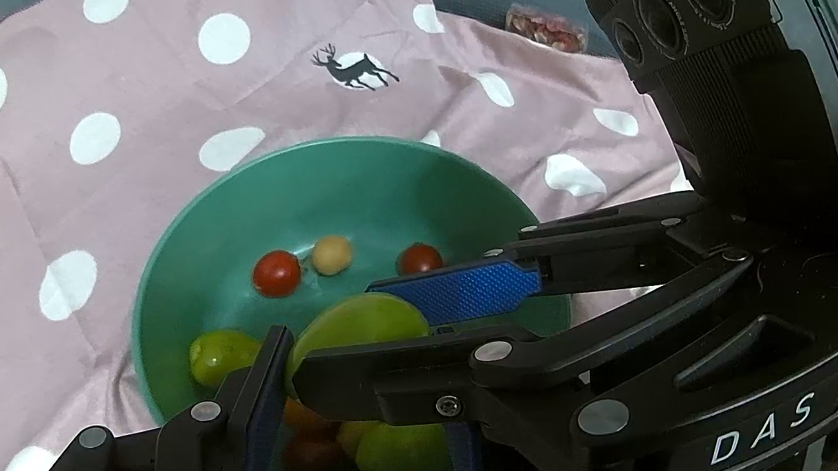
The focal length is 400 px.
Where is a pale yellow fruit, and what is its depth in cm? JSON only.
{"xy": [333, 253], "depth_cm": 25.1}
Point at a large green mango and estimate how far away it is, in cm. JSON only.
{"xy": [368, 322], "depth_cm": 10.1}
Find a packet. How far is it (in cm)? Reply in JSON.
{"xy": [548, 27], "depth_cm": 45.4}
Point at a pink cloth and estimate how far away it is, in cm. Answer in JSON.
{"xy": [110, 83], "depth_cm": 38.2}
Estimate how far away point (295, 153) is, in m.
0.232
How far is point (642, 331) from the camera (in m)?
0.053
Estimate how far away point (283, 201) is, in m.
0.246
